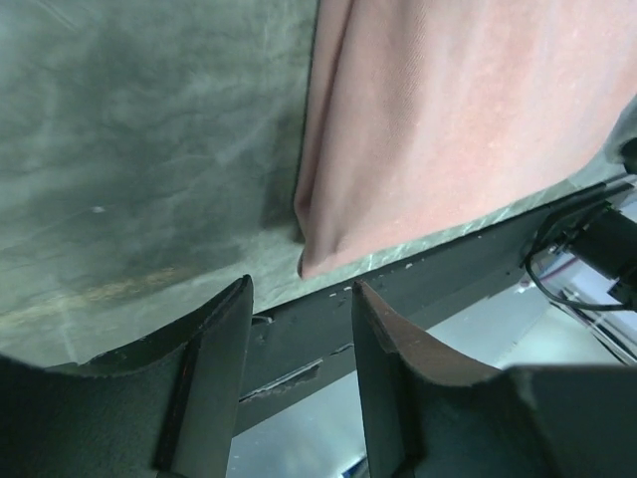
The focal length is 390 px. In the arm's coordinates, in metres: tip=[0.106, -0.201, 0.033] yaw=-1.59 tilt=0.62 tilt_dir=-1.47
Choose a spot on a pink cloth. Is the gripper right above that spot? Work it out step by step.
Pink cloth: pixel (454, 109)
Spot straight below the gripper: (266, 244)
Gap right in the image ≈ 0.069 m
Gap up in the image ≈ 0.052 m
Image right, in the arm's axes = (cos(yaw), sin(yaw)) = (cos(-1.59), sin(-1.59)) = (-0.019, -1.000)
Image up, in the arm's axes = (-sin(yaw), cos(yaw)) = (1.000, -0.019)
Move = gap right · image right + gap up · image up = 0.069 · (-0.019, -1.000) + 0.052 · (1.000, -0.019) = (0.051, -0.070) m
New position = tip + move = (0.106, -0.201) + (0.051, -0.070) = (0.157, -0.271) m
Distance to move = √(0.051² + (-0.070)²) = 0.087 m
Lined up (within 0.02 m)? 0.087 ≥ 0.02, so no
